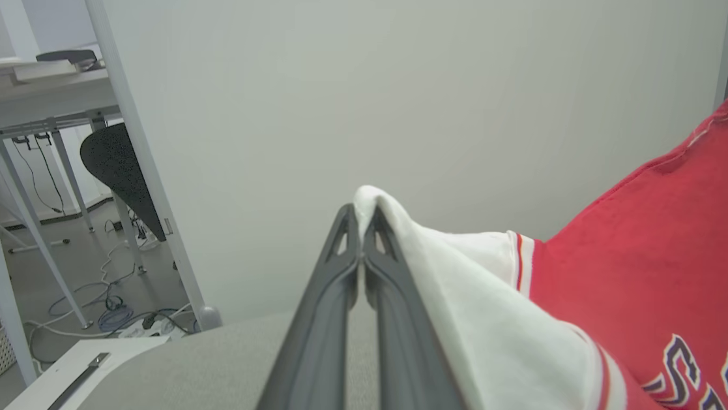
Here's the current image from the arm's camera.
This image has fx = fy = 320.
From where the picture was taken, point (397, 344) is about 64 mm away.
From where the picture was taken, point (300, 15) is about 510 mm away.
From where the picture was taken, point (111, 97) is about 538 mm away.
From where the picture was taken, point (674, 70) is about 637 mm away.
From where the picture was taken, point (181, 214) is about 610 mm away.
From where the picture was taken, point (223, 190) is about 602 mm away.
